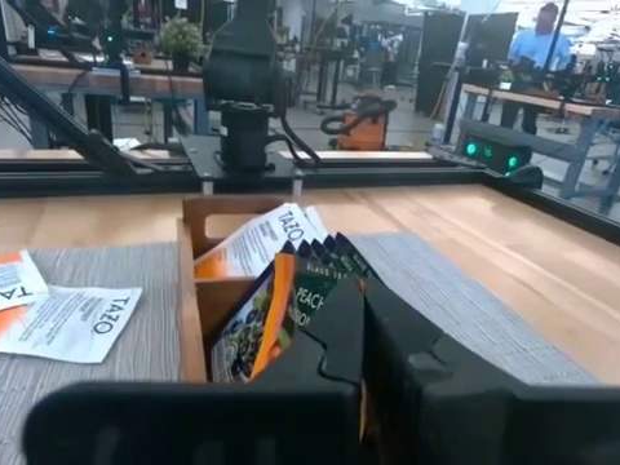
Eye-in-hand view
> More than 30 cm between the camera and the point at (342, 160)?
Yes.
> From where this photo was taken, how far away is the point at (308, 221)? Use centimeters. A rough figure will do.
Roughly 27 cm from the viewpoint.
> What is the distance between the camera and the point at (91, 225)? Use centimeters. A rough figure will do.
The point at (91, 225) sits about 38 cm away.
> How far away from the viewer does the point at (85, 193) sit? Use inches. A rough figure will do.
17 in.
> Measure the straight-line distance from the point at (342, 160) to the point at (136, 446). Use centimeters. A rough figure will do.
59 cm
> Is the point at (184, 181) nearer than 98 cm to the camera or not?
Yes.
